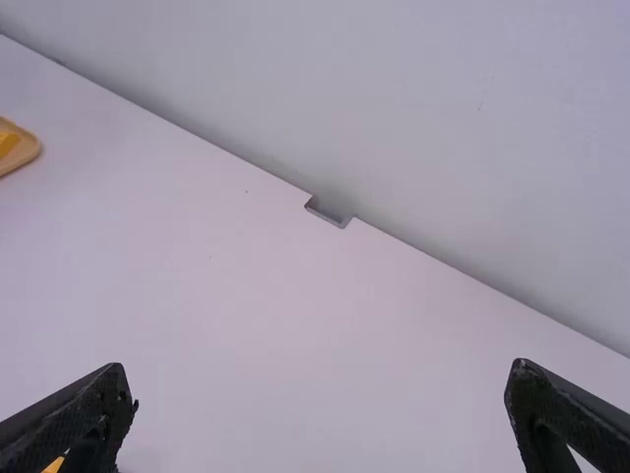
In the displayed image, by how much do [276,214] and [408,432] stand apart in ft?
0.991

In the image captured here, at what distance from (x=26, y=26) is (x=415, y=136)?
2.355 feet

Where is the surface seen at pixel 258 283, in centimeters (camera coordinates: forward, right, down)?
(44.7, -6.7, 4.9)

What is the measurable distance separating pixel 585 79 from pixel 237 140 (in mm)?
442

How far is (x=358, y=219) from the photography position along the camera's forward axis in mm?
571

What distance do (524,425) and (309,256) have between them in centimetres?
40.2

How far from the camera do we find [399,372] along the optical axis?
404 mm

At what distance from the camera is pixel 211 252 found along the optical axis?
46.2 cm

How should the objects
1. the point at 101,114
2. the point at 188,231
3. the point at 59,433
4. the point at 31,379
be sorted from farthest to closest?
1. the point at 101,114
2. the point at 188,231
3. the point at 31,379
4. the point at 59,433

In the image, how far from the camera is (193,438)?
33.5 centimetres

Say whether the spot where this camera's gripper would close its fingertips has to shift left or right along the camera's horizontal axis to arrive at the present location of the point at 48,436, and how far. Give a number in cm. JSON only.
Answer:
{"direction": "left", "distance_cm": 4.8}

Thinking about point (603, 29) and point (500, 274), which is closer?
point (603, 29)

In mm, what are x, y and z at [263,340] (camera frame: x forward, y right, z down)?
(402, -55, 103)

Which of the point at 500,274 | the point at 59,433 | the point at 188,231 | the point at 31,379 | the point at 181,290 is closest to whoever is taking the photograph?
the point at 59,433

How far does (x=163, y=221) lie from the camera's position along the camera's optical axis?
481 mm

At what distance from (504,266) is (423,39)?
0.295 metres

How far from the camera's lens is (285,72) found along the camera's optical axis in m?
0.486

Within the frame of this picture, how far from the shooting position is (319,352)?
15.92 inches

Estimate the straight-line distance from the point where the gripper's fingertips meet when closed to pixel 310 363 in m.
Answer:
0.314

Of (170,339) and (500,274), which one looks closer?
(170,339)

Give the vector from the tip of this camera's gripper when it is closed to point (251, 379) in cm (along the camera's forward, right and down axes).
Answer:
(28.0, -6.4, 10.0)

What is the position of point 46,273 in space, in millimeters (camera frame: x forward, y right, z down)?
(410, -289, 35)

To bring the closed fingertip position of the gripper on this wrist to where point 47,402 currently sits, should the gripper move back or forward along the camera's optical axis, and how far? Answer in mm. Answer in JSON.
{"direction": "back", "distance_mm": 23}

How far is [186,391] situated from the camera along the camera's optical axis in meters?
0.358

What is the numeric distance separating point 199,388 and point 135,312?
0.108m

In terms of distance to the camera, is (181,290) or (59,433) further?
(181,290)

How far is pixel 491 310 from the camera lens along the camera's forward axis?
475mm
